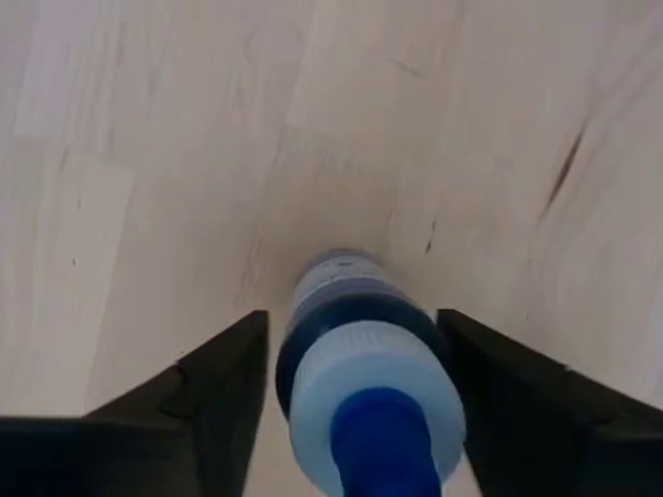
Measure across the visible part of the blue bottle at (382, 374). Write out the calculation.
Actual size ≈ 3.1 cm
Edges: (276, 374), (449, 374)
Size in the image = 449 - 276 = 173 px
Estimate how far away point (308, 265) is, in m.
0.16
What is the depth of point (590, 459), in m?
0.05
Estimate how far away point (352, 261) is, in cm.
13.9
